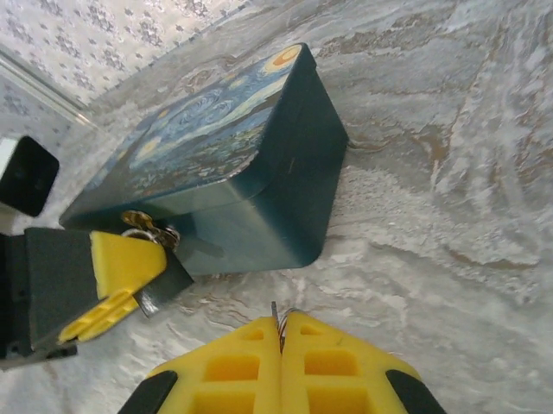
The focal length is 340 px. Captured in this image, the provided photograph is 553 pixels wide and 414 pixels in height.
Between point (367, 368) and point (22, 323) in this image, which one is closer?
point (367, 368)

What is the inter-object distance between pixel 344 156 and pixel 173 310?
0.594 feet

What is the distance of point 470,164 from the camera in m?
0.19

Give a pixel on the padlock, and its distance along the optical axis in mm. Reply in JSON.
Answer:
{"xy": [149, 228], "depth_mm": 180}

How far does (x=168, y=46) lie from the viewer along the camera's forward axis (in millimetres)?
609

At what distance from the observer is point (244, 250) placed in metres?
0.19

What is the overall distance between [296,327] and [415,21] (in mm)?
287

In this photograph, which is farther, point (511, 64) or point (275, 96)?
point (511, 64)

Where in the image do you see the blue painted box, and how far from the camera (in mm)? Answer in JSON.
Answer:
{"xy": [217, 155], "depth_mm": 149}

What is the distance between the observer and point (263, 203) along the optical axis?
0.502 feet

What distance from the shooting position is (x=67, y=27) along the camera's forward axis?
0.61 meters

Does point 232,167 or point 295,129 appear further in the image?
point 295,129

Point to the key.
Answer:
[275, 313]

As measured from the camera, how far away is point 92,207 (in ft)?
0.65

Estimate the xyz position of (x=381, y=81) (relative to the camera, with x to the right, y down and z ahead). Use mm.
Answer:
(81, -99, 265)

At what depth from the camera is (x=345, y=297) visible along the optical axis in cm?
19.6

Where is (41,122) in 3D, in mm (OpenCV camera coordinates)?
(-514, -184, 725)

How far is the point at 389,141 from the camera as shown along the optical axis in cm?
23.3

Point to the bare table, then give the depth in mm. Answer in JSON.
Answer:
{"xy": [449, 172], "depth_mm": 197}

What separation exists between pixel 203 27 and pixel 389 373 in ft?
2.04

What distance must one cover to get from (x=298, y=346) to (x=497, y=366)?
4.68 inches
